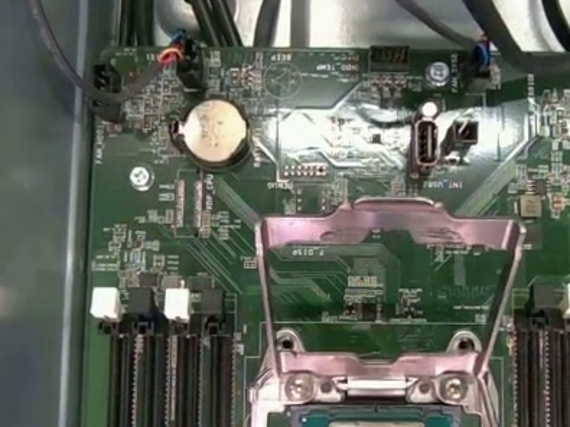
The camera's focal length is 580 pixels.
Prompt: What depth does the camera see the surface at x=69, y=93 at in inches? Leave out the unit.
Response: 7.3

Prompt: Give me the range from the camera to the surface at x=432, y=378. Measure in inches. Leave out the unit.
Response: 6.5

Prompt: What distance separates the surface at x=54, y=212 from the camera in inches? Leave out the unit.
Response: 6.8

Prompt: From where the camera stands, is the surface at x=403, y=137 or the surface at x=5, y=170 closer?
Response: surface at x=5, y=170

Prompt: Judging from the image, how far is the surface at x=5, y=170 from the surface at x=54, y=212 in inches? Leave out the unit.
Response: 1.0

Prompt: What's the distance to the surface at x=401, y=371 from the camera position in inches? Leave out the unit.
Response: 6.5

